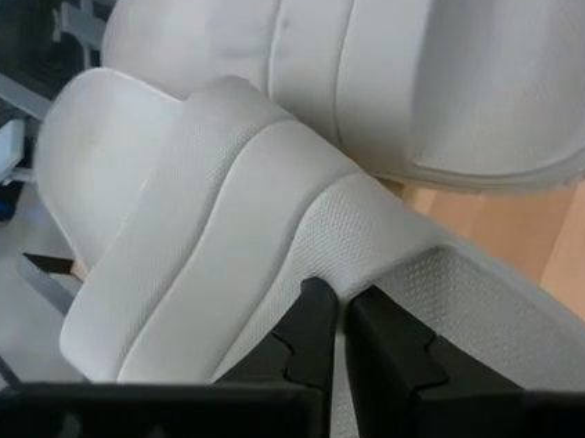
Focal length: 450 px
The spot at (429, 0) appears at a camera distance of 12.4 cm.
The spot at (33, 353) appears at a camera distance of 205.5 cm.
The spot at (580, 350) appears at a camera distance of 10.3 cm.
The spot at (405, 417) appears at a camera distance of 5.9 cm.
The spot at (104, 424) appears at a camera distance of 3.5 cm.
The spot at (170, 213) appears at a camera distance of 13.0 cm.
